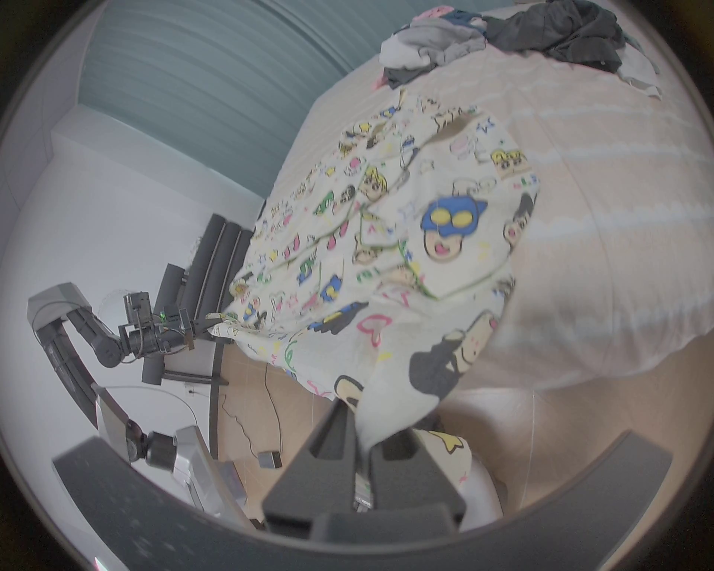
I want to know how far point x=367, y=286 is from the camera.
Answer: About 17.3 cm from the camera.
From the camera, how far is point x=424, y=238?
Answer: 15.7 cm, roughly.
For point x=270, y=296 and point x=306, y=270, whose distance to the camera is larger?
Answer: Point x=270, y=296 is more distant.
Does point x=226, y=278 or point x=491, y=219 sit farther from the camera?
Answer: It would be point x=226, y=278.
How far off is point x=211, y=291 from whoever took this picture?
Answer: Point x=211, y=291 sits about 152.0 cm away.
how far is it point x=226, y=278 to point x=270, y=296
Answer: About 175.1 cm, straight-line.
